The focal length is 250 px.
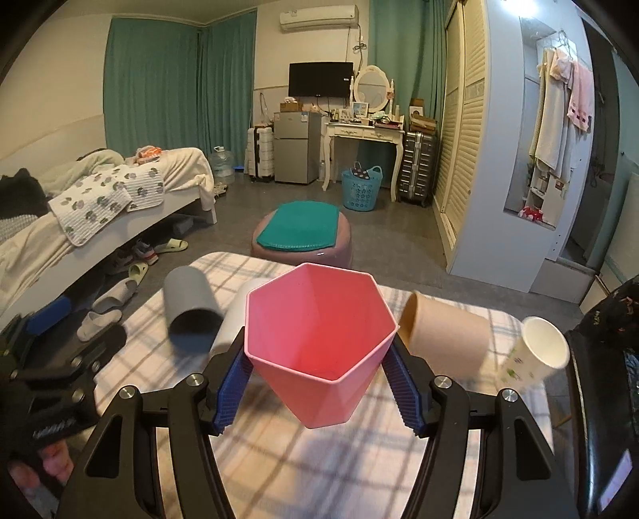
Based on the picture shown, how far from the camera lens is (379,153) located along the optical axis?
7.455 feet

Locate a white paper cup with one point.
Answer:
(535, 355)

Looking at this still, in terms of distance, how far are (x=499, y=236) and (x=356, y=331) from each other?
52.91 inches

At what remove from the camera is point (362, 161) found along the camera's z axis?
7.892ft

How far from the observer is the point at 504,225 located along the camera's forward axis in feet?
3.339

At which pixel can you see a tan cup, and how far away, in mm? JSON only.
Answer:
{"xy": [447, 335], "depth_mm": 197}

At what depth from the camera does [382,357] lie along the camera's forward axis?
0.101m

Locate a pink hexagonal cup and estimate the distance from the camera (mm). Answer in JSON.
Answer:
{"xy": [319, 343], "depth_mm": 145}

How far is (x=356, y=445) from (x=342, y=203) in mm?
2136

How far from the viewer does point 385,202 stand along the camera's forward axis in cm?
226.4

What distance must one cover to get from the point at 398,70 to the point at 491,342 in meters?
2.719

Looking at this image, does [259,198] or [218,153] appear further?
[218,153]

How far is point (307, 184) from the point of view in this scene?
8.626 feet

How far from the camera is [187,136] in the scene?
2.780m

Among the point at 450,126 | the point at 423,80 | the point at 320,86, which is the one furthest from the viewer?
the point at 320,86

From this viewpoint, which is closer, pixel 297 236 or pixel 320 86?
pixel 297 236

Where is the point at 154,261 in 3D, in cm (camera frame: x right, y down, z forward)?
(-101.1, -4.2, 127.0)

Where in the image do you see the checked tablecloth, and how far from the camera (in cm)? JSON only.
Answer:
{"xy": [319, 470], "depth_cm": 15.8}

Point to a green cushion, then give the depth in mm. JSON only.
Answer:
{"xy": [300, 231], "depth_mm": 611}

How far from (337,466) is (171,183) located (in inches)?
60.55

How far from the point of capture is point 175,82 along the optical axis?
6.998 ft

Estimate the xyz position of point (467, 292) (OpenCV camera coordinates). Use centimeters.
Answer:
(80.8, 13.4, 117.6)
